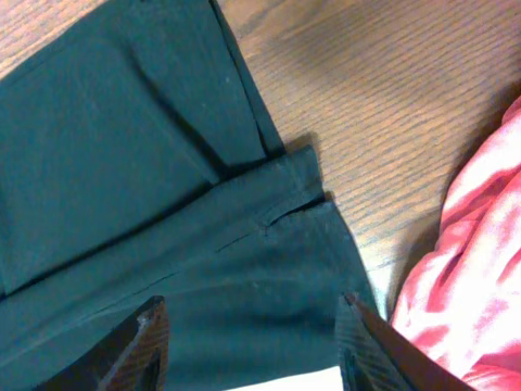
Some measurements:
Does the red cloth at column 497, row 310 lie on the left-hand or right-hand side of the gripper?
right

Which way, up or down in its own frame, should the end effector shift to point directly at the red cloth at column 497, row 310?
down

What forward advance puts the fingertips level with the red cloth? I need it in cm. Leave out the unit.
9.3

